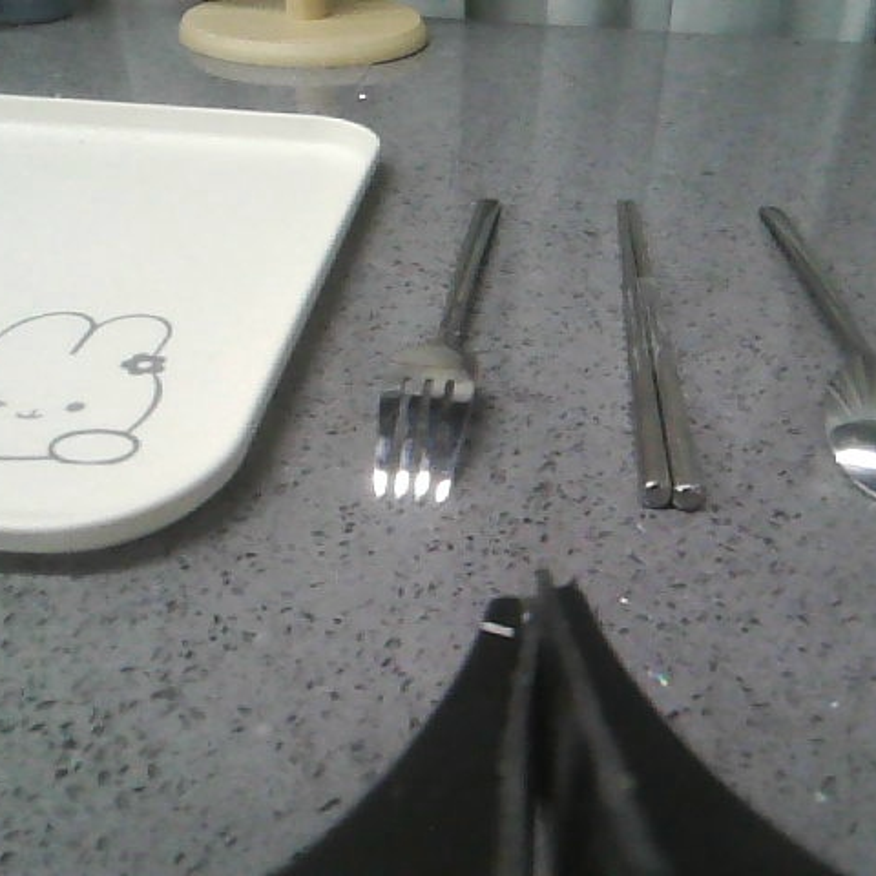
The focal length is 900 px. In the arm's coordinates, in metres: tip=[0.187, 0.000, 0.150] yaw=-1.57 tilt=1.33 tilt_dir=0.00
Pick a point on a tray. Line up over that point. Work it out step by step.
Tray: at (141, 250)
Spot straight below the gripper: (544, 860)
Error right in the image ≈ -0.133 m
Error up in the image ≈ 0.208 m
Image right, in the arm's axes = (cos(yaw), sin(yaw)) = (cos(-1.57), sin(-1.57)) = (0.001, -1.000)
Image up, in the arm's axes = (-sin(yaw), cos(yaw)) = (1.000, 0.001)
Move = error right · image right + error up · image up = -0.133 · (0.001, -1.000) + 0.208 · (1.000, 0.001) = (0.208, 0.133) m
Goal = tip + move = (0.187, 0.000) + (0.208, 0.133) = (0.395, 0.133) m
Distance to move = √(0.208² + 0.133²) = 0.247 m
Lined up already (within 0.02 m)? 0.247 ≥ 0.02, so no
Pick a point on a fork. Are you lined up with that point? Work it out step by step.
Fork: at (426, 402)
Spot straight below the gripper: (544, 860)
Error right in the image ≈ -0.028 m
Error up in the image ≈ 0.113 m
Image right, in the arm's axes = (cos(yaw), sin(yaw)) = (cos(-1.57), sin(-1.57)) = (0.001, -1.000)
Image up, in the arm's axes = (-sin(yaw), cos(yaw)) = (1.000, 0.001)
Move = error right · image right + error up · image up = -0.028 · (0.001, -1.000) + 0.113 · (1.000, 0.001) = (0.113, 0.028) m
Goal = tip + move = (0.187, 0.000) + (0.113, 0.028) = (0.300, 0.028) m
Distance to move = √(0.113² + 0.028²) = 0.116 m
Lined up (within 0.02 m)? 0.116 ≥ 0.02, so no
